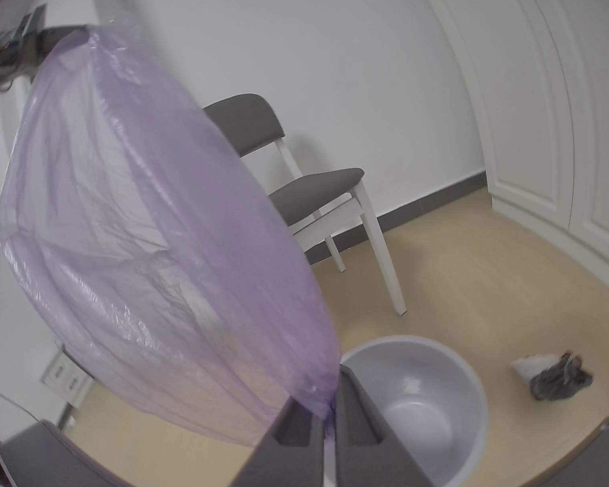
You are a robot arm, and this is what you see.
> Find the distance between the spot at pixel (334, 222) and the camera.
It's 0.412 metres away.
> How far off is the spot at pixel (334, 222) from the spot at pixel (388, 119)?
0.670 metres
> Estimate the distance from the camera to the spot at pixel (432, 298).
Roughly 0.539 metres from the viewpoint.
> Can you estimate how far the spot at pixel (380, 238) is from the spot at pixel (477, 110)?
Straight line: 0.651 metres.
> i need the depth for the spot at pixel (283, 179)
It's about 0.904 metres away.
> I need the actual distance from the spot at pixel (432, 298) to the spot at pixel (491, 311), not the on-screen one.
Estimated: 0.176 metres.
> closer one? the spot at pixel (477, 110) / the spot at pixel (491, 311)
The spot at pixel (491, 311) is nearer the lens.
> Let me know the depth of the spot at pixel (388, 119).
Depth: 0.767 metres.
